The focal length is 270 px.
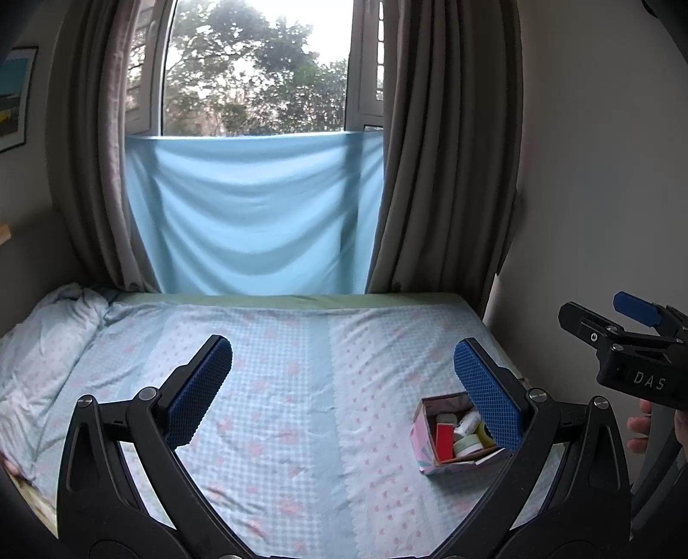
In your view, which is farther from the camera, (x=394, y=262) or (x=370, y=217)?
(x=370, y=217)

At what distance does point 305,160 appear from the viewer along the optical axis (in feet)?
3.373

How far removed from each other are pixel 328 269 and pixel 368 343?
520 mm

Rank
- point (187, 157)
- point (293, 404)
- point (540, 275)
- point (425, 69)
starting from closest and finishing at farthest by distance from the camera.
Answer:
point (293, 404) < point (425, 69) < point (540, 275) < point (187, 157)

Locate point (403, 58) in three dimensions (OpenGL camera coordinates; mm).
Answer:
(206, 710, -694)

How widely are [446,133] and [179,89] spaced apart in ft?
3.836

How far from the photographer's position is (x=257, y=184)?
1043mm

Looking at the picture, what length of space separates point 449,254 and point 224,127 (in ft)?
3.679

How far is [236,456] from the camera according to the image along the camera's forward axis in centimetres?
45.0

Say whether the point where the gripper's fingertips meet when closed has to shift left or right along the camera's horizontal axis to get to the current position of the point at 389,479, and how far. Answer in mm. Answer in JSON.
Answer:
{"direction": "right", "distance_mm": 100}

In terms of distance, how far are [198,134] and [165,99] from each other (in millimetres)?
283

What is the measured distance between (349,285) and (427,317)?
46.7cm

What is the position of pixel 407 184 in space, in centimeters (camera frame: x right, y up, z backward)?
(22.8, 28.4, -89.7)

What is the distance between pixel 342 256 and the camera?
48.78 inches

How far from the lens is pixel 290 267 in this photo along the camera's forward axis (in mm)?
1222

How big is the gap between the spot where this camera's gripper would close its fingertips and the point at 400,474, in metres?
0.544

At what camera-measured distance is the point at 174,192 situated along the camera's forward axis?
0.996 m

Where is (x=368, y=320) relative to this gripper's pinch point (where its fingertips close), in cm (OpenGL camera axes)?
(8.7, -16.6, -78.4)

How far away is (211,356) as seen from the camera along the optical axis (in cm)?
9.0

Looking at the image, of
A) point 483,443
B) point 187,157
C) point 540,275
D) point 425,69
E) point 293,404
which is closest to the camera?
point 483,443

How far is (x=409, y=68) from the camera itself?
720 mm

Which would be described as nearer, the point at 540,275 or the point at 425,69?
the point at 425,69

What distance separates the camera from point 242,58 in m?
0.826

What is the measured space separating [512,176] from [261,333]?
3.589 ft

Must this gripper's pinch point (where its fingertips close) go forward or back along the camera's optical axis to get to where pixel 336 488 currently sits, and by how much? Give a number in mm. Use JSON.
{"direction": "forward", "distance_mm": 278}

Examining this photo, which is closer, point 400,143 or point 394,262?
point 400,143

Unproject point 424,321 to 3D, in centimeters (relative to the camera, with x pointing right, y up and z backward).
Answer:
(29.2, -20.9, -91.7)
